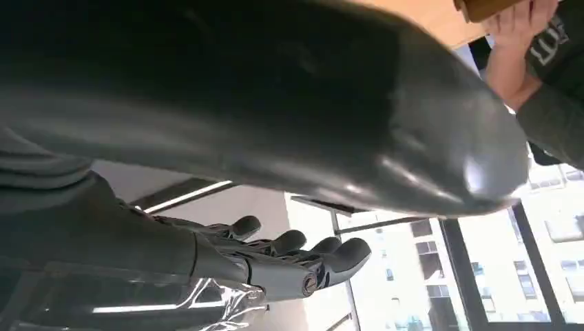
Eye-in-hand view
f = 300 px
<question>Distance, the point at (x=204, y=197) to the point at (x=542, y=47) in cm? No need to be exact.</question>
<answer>379 cm.</answer>
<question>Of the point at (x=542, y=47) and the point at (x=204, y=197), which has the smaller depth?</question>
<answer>The point at (x=542, y=47).</answer>
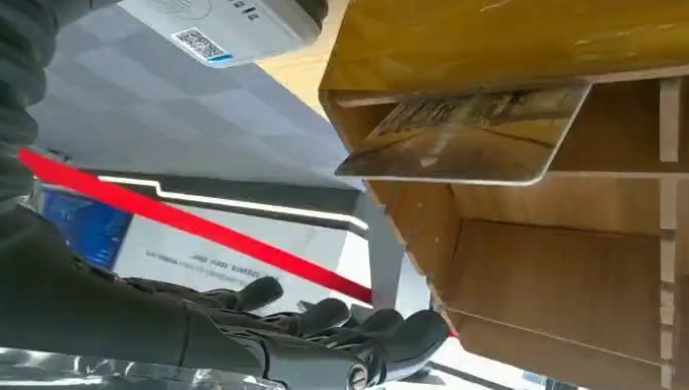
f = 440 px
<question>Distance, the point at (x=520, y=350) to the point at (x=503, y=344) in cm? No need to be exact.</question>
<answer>1 cm.</answer>
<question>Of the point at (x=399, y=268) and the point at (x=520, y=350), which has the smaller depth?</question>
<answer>The point at (x=520, y=350).</answer>
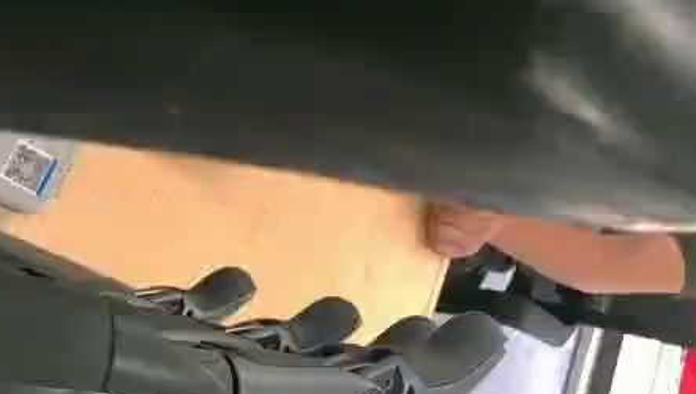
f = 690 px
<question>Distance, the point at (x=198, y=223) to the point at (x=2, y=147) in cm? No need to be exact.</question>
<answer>17 cm.</answer>
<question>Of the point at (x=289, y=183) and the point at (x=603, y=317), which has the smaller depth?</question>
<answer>The point at (x=289, y=183).</answer>
